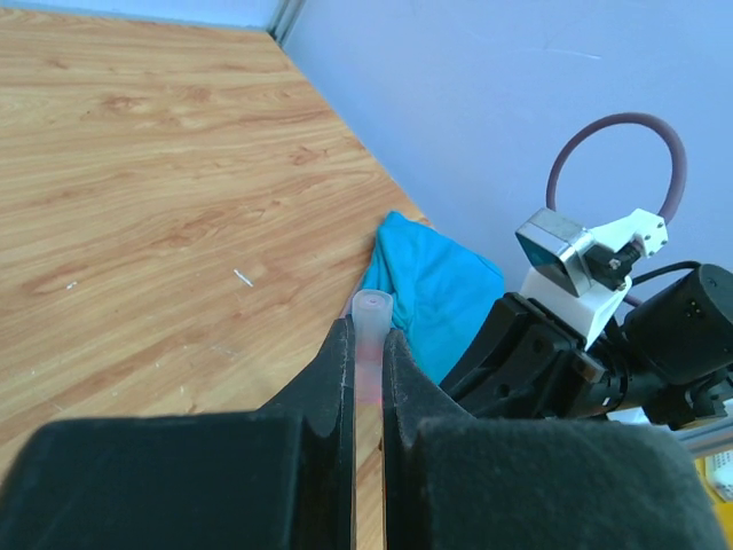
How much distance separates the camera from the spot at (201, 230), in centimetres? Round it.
48 centimetres or so.

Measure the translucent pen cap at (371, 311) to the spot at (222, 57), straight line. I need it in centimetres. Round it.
approx 70 centimetres

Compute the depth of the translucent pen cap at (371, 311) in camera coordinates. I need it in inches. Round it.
About 5 inches from the camera.

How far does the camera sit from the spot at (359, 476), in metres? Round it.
I'd say 0.08 metres.

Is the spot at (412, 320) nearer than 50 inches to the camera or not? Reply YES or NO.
YES.

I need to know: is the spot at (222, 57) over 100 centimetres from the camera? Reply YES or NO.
NO.

